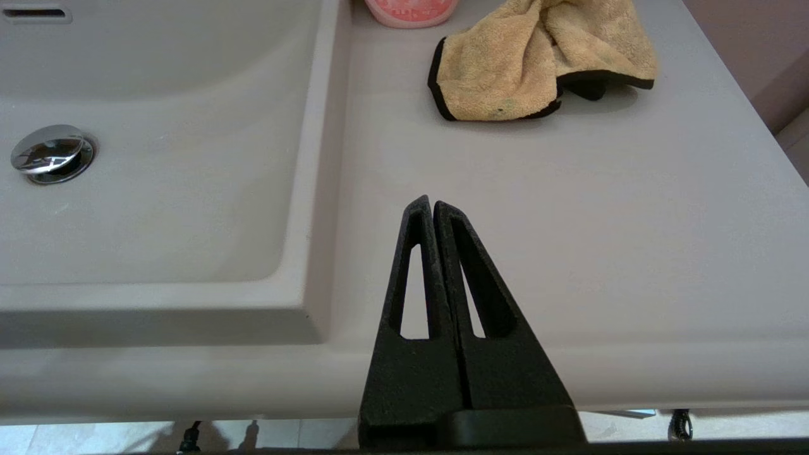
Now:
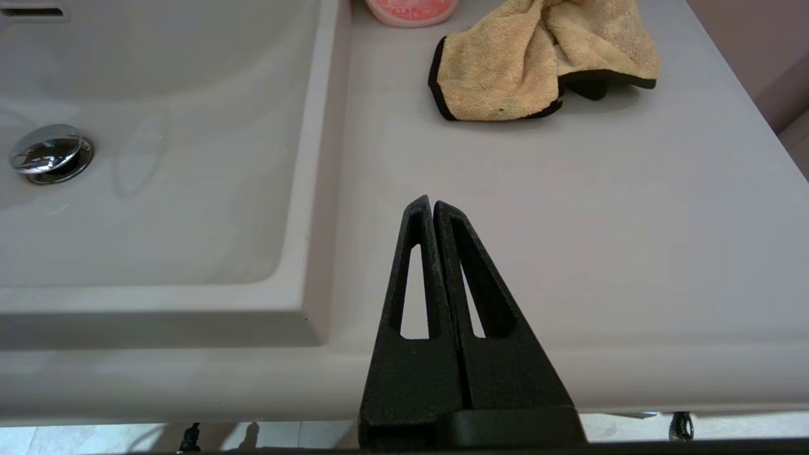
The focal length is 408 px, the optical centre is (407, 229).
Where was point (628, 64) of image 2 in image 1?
[626, 65]
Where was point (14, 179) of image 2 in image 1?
[16, 179]
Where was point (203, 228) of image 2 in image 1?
[204, 227]
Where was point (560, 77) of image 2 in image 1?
[558, 77]
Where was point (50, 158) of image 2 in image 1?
[52, 158]
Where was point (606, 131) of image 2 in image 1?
[604, 131]
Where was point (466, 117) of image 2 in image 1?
[466, 117]
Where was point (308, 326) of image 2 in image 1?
[309, 324]
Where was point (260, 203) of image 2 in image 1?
[260, 202]
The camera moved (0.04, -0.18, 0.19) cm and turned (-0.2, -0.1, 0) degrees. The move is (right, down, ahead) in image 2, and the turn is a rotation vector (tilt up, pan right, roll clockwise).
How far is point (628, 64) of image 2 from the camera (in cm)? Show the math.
Same point in image 1: (626, 65)
Lens distortion: small
With the camera's turn undone = (626, 65) rotated by (0.2, 0.1, 0) degrees = (627, 63)
Shift in x = 627 - 628 = -1 px, too small to triangulate
Estimated depth ≈ 31.5 cm
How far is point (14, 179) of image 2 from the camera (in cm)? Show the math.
Same point in image 1: (16, 179)
Lens distortion: small
With the camera's turn undone = (16, 179) rotated by (0.2, 0.1, 0) degrees = (17, 178)
Shift in x = 17 - 14 = 3 px, too small to triangulate
Estimated depth ≈ 39.1 cm
